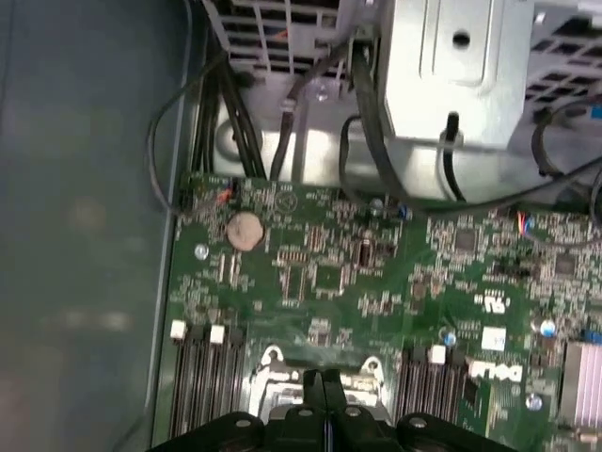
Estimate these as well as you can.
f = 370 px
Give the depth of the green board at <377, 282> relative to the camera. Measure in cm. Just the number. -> 21.1
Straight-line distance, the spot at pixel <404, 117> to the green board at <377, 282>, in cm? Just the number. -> 10.7
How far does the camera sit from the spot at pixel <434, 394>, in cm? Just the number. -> 20.7
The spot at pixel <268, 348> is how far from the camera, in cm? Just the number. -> 21.0
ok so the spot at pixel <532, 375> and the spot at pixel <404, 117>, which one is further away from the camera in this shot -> spot at pixel <532, 375>
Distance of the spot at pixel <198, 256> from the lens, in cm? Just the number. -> 21.0
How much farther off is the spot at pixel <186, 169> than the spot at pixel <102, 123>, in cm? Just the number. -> 8.7
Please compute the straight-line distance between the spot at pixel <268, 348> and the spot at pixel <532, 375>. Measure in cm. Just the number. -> 15.1
